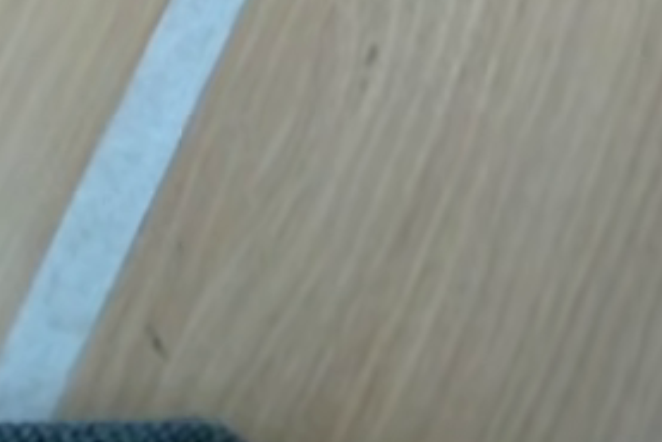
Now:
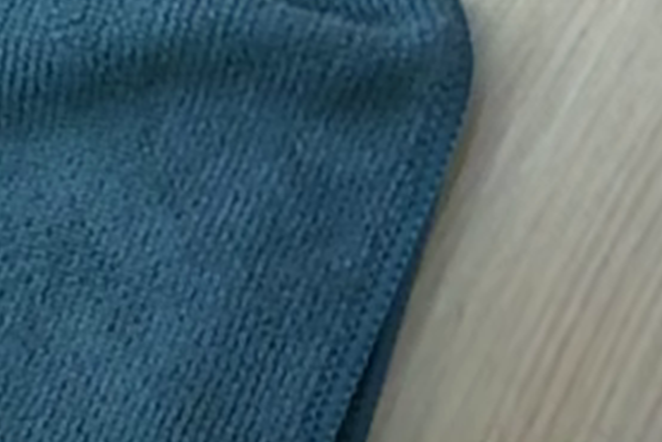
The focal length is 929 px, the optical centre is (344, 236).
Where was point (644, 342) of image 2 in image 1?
out of view
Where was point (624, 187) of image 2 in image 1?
out of view
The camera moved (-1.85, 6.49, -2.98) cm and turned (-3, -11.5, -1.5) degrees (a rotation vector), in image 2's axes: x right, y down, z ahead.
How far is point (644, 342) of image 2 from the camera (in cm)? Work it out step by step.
In image 1: out of view, so can't triangulate
Depth ≈ 15.4 cm
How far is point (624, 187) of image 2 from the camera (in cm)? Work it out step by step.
In image 1: out of view, so can't triangulate
Depth ≈ 15.9 cm
